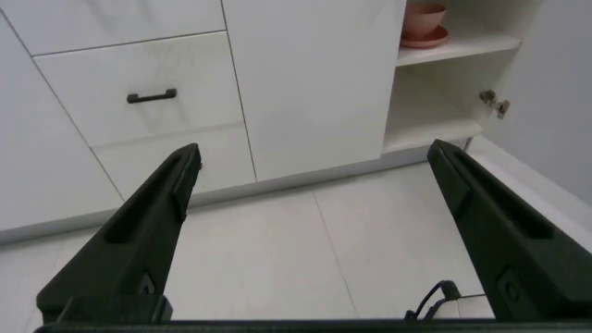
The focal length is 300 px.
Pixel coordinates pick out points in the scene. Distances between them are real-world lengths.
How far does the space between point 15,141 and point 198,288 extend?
20.66 inches

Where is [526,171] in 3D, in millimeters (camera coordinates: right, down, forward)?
(741, -1, 983)

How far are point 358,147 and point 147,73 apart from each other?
54.6 centimetres

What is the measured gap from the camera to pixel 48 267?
827mm

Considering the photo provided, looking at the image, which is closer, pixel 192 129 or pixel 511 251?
pixel 511 251

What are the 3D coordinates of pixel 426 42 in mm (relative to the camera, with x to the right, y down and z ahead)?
(331, -331, 776)

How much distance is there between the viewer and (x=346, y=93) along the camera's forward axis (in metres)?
0.737

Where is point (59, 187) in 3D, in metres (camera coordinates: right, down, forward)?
(-0.596, 0.039, 0.759)

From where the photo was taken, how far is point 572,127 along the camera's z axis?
0.742m

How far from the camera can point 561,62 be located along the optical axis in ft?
2.372

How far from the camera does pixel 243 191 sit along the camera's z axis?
92.1 centimetres

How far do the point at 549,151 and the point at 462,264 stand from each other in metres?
0.383

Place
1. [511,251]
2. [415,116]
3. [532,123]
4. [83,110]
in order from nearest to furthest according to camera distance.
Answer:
[511,251], [83,110], [532,123], [415,116]

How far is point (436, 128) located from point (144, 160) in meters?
0.863

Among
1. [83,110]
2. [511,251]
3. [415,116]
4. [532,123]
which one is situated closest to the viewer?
[511,251]

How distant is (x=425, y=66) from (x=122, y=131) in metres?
1.025

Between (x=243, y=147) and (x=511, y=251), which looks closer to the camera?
(x=511, y=251)

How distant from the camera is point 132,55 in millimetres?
595

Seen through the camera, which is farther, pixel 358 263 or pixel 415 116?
pixel 415 116

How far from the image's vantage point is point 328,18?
2.037 feet

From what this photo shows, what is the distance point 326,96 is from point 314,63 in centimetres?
8.8

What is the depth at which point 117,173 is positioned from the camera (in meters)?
0.760

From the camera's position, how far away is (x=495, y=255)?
0.290 ft
